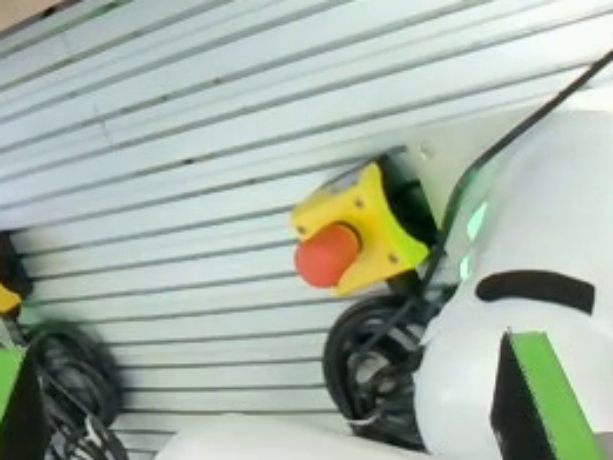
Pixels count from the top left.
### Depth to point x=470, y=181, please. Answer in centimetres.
59.0

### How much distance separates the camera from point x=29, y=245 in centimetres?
90.0

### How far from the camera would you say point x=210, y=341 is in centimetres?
84.1

